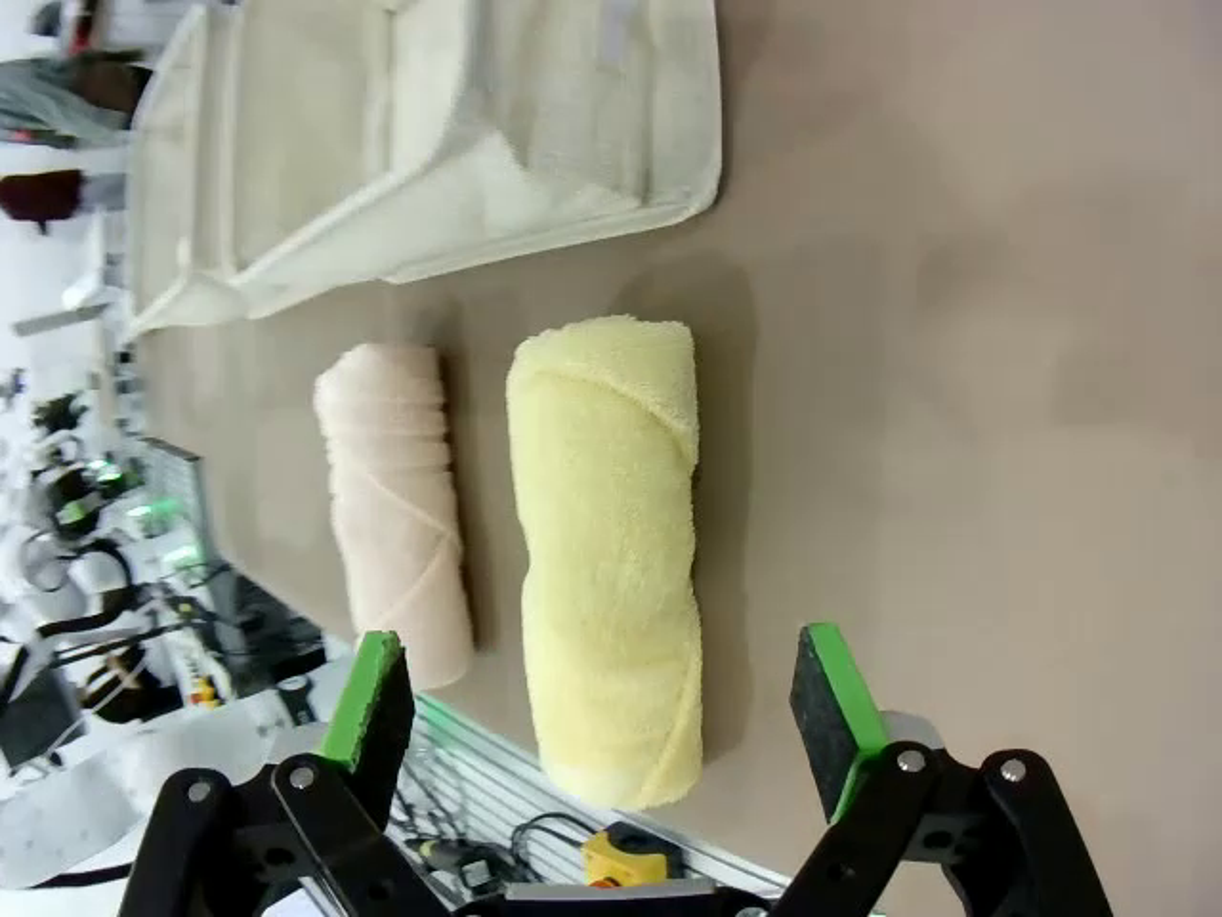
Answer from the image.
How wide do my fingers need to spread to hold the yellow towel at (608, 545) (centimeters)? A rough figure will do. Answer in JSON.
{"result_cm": 7}
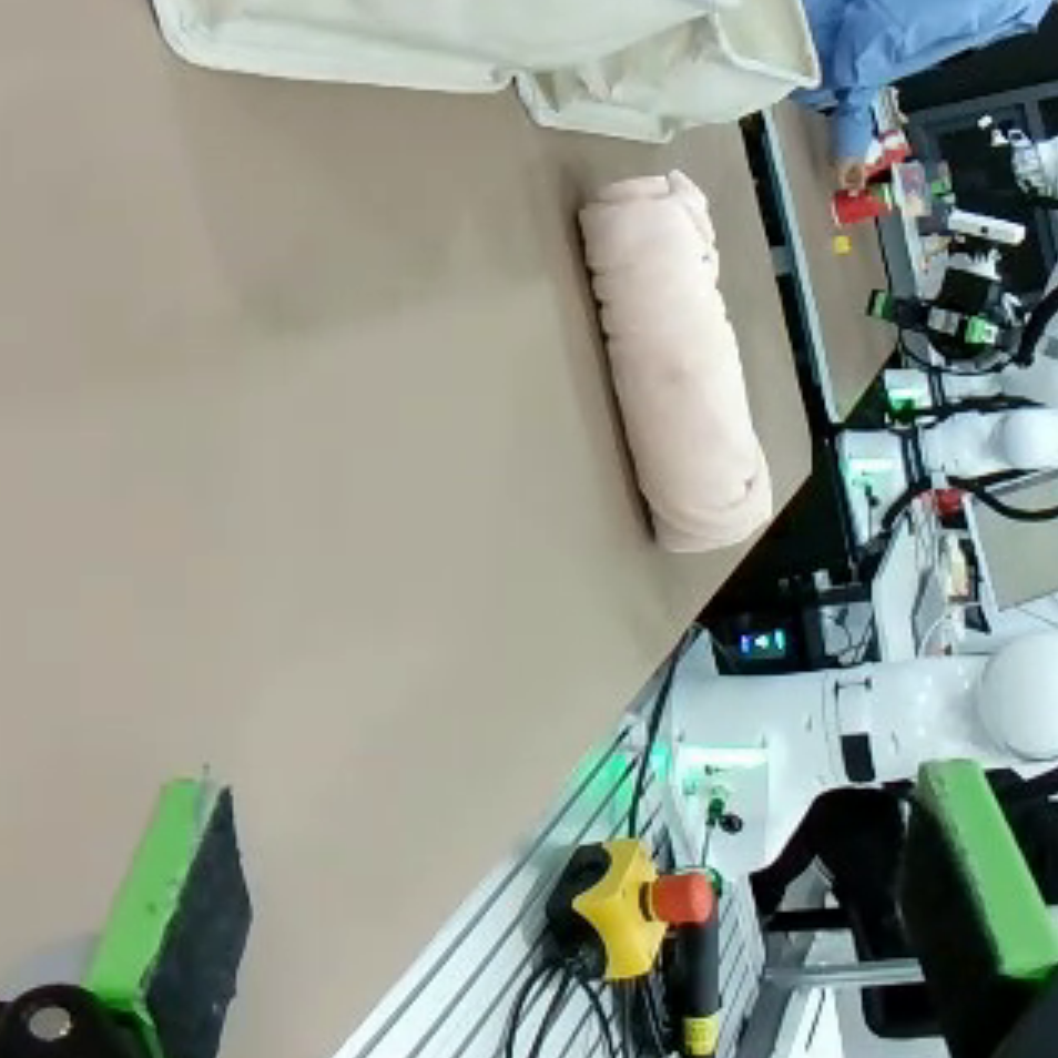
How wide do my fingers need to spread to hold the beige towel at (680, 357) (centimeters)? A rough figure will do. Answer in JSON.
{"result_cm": 8}
